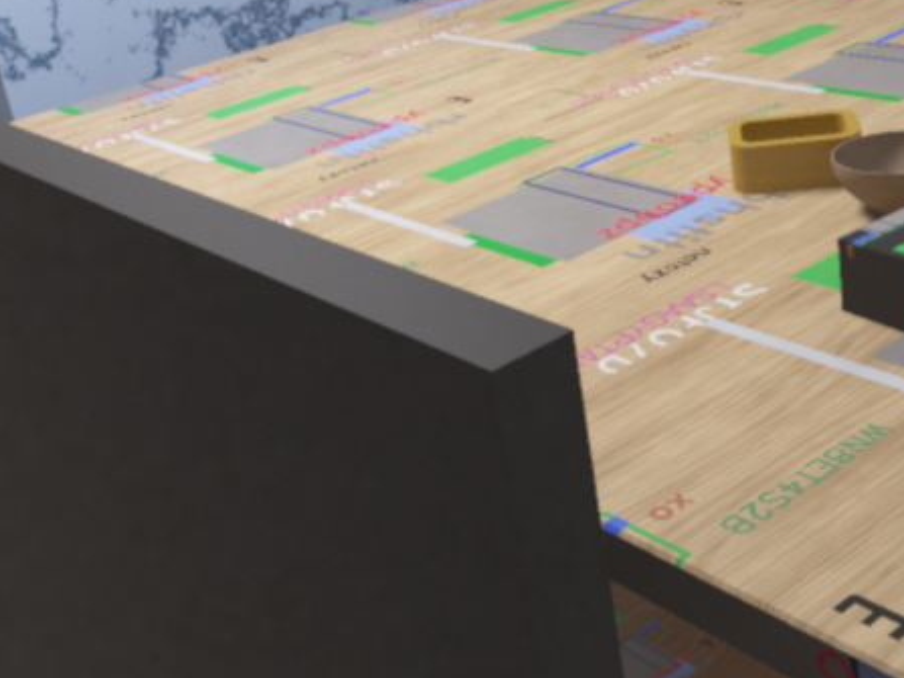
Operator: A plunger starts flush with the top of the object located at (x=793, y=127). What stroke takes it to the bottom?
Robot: 2.5 centimetres
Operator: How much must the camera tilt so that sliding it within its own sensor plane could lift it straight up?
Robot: 25 deg
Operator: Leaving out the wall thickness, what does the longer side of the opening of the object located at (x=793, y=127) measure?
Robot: 6.9 centimetres
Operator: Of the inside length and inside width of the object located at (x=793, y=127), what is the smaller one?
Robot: 4.5 centimetres
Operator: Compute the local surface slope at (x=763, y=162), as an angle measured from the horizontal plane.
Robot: 90 deg
